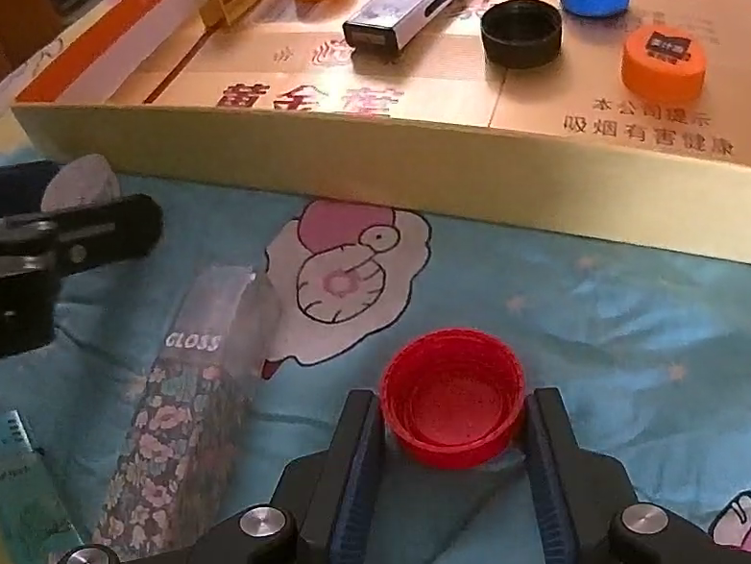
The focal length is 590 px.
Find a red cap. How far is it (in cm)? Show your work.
Position in the image: (452, 400)
Opposite edges: (452, 328), (452, 470)
Apparent size = 470 - 328 = 142 px
Physical size ~ 3.0 cm
Depth = focal length * physical size / apparent size = 590 * 3.0 / 142 = 12.5 cm
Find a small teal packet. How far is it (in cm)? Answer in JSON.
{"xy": [23, 472], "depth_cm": 11.3}
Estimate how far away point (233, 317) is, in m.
0.131
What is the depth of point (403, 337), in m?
0.141
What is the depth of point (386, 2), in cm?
22.1
